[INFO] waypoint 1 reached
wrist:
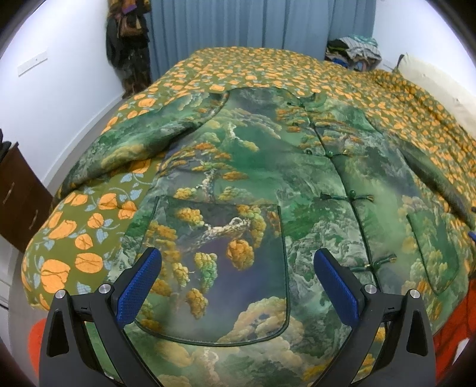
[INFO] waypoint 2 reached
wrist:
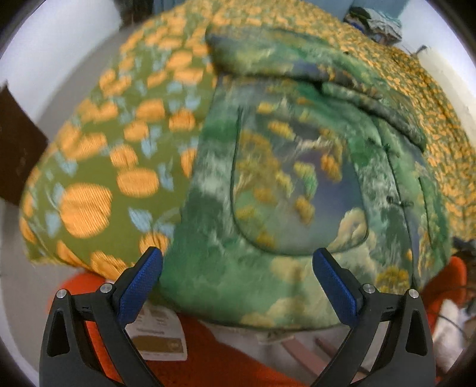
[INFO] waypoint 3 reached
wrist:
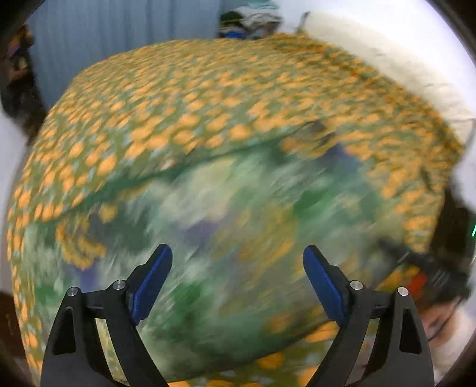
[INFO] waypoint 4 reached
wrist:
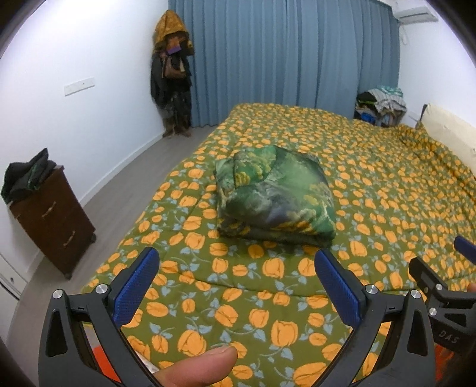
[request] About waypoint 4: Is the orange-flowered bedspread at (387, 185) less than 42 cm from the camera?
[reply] Nope.
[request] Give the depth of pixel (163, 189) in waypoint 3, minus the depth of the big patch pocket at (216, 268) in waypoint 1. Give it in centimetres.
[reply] 11.8 cm.
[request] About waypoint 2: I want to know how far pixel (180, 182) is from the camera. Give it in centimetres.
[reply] Around 16.2 cm.
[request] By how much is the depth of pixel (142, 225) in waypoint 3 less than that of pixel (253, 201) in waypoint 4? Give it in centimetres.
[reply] 6.4 cm.
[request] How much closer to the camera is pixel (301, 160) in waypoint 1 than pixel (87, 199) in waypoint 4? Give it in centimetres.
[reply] 98.5 cm.
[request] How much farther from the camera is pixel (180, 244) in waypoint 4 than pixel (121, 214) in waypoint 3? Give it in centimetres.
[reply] 11.9 cm.
